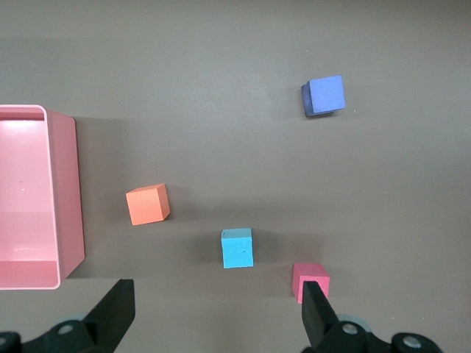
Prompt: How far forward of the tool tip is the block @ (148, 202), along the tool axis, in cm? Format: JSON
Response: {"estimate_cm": 36.4}

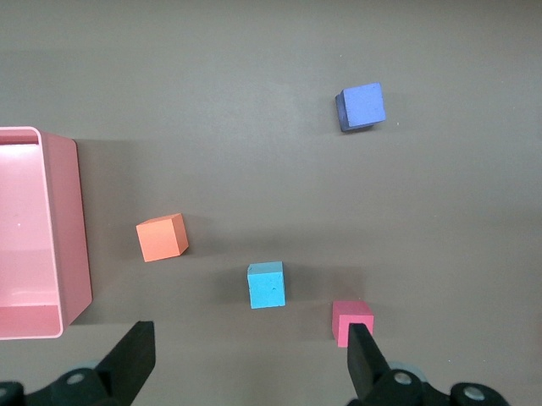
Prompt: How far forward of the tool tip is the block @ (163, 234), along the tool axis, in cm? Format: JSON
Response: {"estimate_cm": 36.3}

